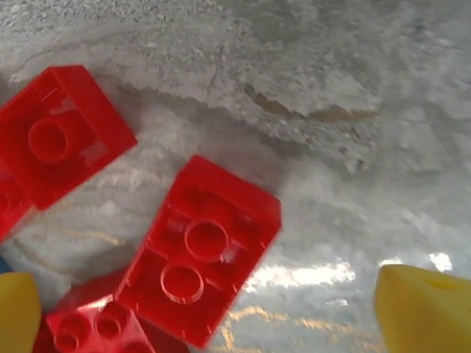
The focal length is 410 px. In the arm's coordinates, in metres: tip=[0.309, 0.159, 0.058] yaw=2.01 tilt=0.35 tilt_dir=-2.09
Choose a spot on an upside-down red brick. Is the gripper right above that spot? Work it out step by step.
Upside-down red brick: pixel (201, 249)
Spot straight below the gripper: (221, 248)
Gap right in the image ≈ -0.006 m
Gap up in the image ≈ -0.001 m
Image right, in the arm's axes = (cos(yaw), sin(yaw)) = (cos(2.01), sin(2.01)) = (-0.425, 0.905)
Image up, in the arm's axes = (-sin(yaw), cos(yaw)) = (-0.905, -0.425)
Move = gap right × image right + gap up × image up = -0.006 × (-0.425, 0.905) + (-0.001) × (-0.905, -0.425) = (0.003, -0.005) m
New position = tip + move = (0.309, 0.159) + (0.003, -0.005) = (0.312, 0.154) m
Length of the move = √(0.003² + (-0.005)²) = 0.006 m
Lined up (within 0.02 m)? 0.006 < 0.02, so yes
